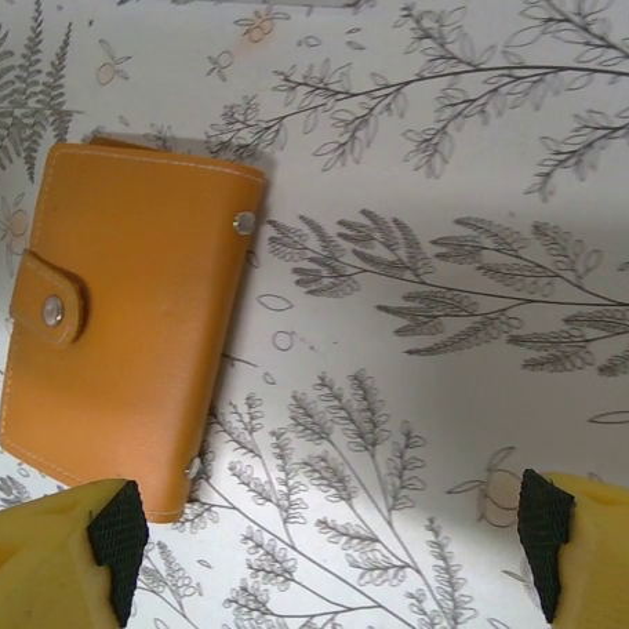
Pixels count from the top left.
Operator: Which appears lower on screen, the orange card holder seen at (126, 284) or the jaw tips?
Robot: The jaw tips are lower in the photo.
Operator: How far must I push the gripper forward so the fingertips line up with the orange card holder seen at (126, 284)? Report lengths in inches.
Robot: Approximately 2.9 in.
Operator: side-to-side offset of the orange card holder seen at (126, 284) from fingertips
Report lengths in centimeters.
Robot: Should be 5.8 cm to the left.
